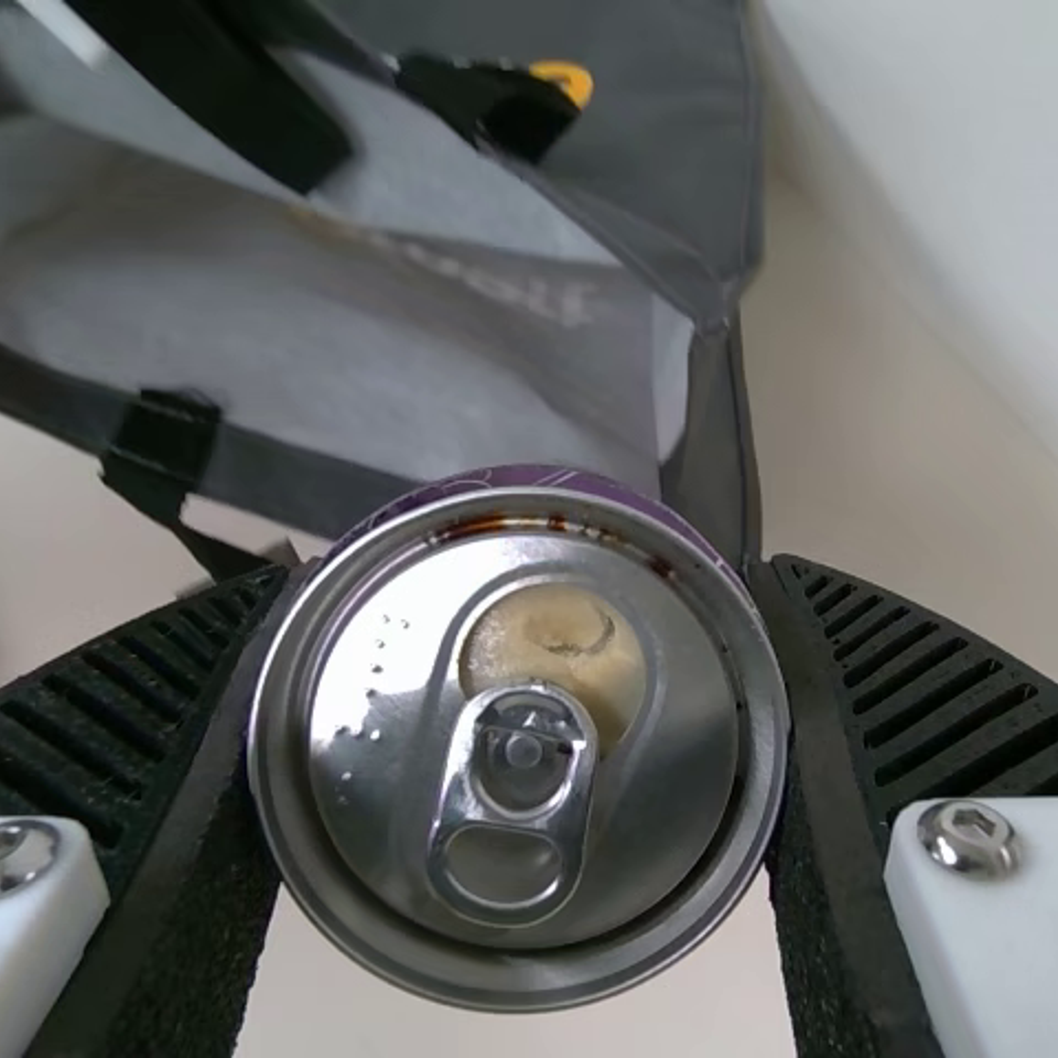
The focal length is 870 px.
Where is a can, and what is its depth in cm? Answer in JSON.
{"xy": [519, 737], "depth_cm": 8.6}
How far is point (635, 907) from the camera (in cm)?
9.0
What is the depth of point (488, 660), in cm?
9.0
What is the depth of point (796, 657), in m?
0.096
